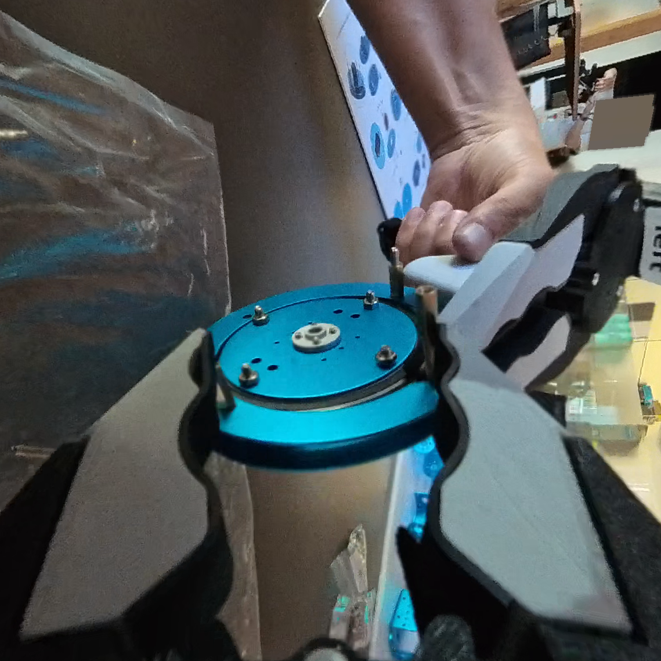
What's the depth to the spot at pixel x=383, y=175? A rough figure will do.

Roughly 48 cm

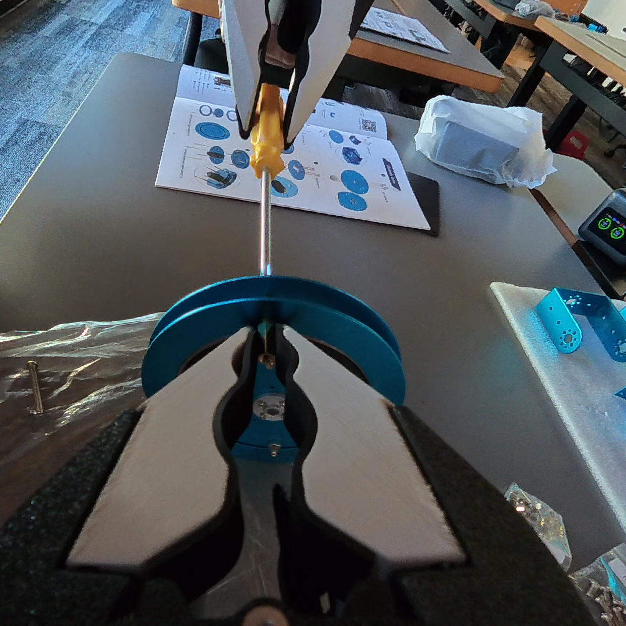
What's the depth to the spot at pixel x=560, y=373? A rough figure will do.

Roughly 35 cm

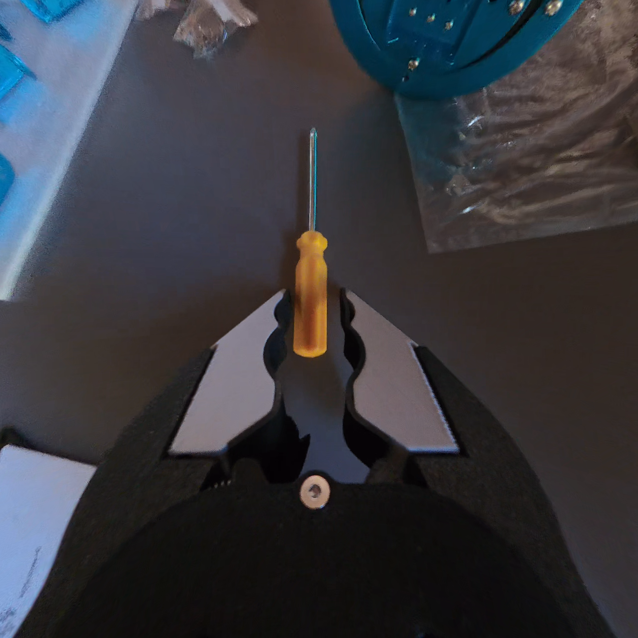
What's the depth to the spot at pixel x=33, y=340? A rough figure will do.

Roughly 16 cm

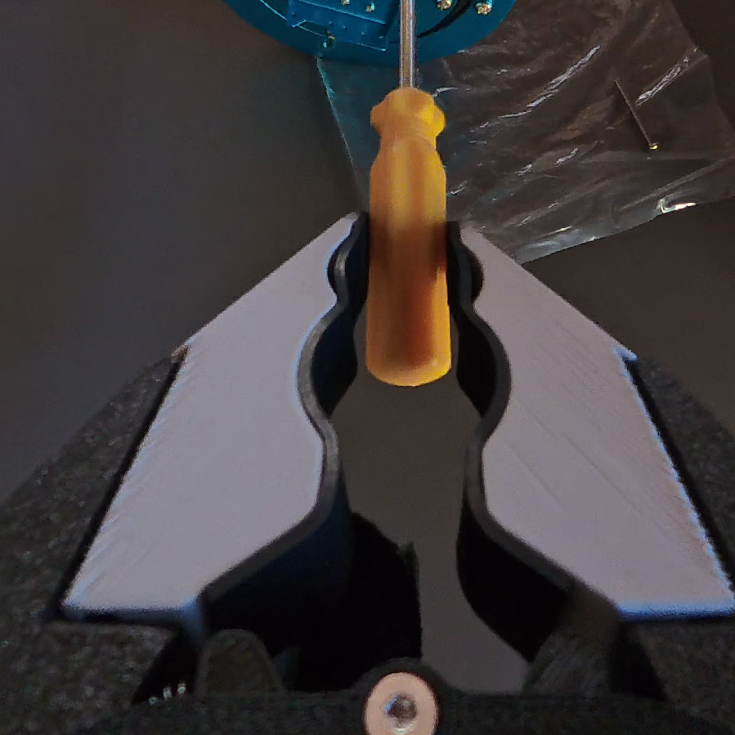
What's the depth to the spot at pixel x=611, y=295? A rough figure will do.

Roughly 27 cm

